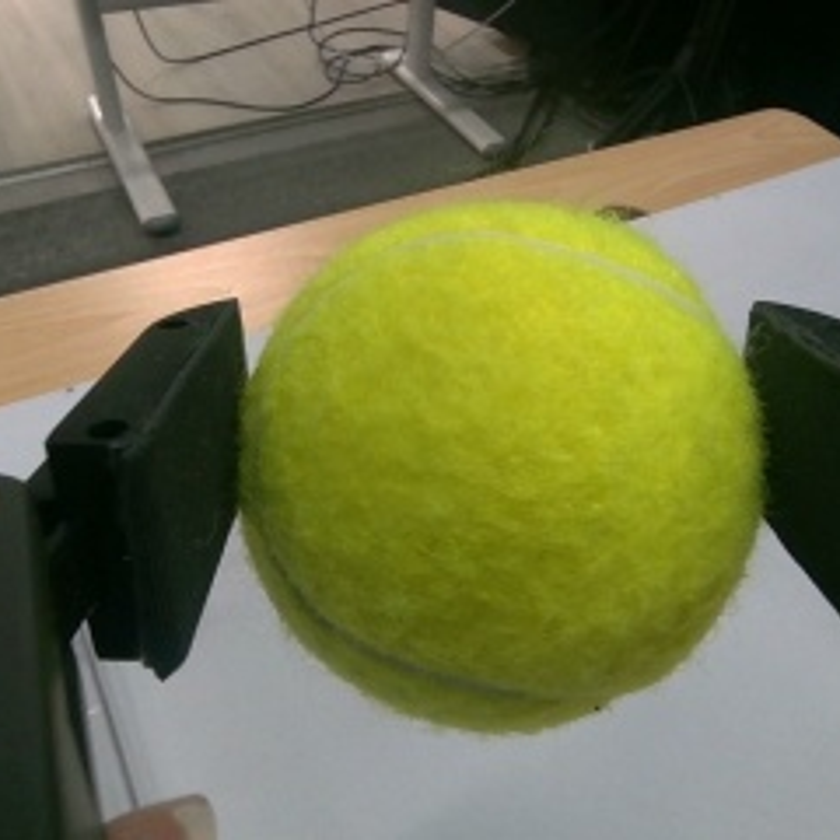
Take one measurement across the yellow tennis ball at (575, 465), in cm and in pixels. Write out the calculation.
True size ≈ 6.8 cm
Endpoints: (243, 465), (761, 465)
Apparent size = 761 − 243 = 518 px
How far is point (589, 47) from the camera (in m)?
1.76
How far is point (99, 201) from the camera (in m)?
1.54
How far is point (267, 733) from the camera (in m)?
0.24
